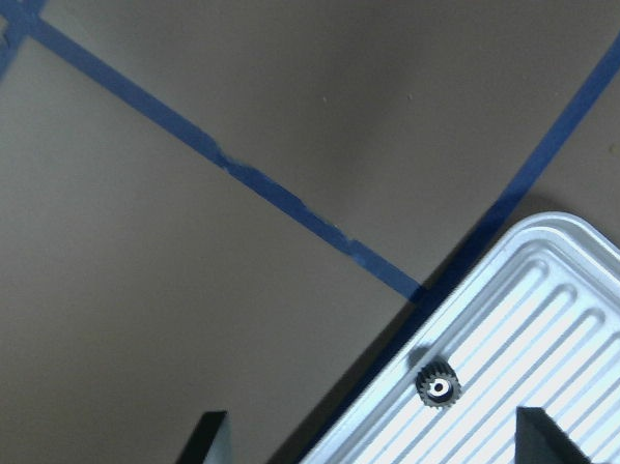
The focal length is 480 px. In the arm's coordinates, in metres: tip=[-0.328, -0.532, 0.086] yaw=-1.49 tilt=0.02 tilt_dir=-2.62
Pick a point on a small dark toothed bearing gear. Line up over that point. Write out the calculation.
Small dark toothed bearing gear: pixel (439, 387)
Going straight down, the gripper lands at: (356, 338)
Error right in the image ~ 0.041 m
Error up in the image ~ -0.023 m
Image right, in the arm's axes = (cos(yaw), sin(yaw)) = (cos(-1.49), sin(-1.49)) = (0.081, -0.997)
Image up, in the arm's axes = (-sin(yaw), cos(yaw)) = (0.997, 0.081)
Move = error right * image right + error up * image up = 0.041 * (0.081, -0.997) + (-0.023) * (0.997, 0.081) = (-0.020, -0.043) m
Target = tip + move = (-0.328, -0.532) + (-0.020, -0.043) = (-0.348, -0.575) m
Length of the move = sqrt((-0.020)**2 + (-0.043)**2) = 0.047 m
Lined up to begin with (within 0.02 m)? 0.047 >= 0.02, so no
